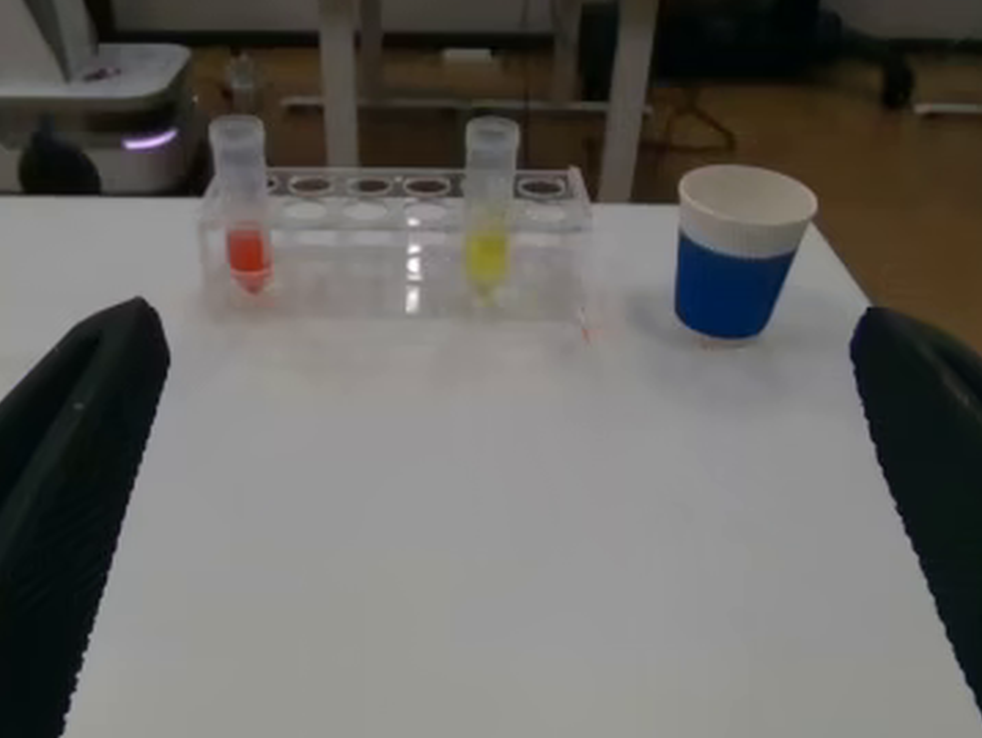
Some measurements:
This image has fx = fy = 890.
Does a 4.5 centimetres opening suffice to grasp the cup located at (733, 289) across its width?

no

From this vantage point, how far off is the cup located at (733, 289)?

52.9 centimetres

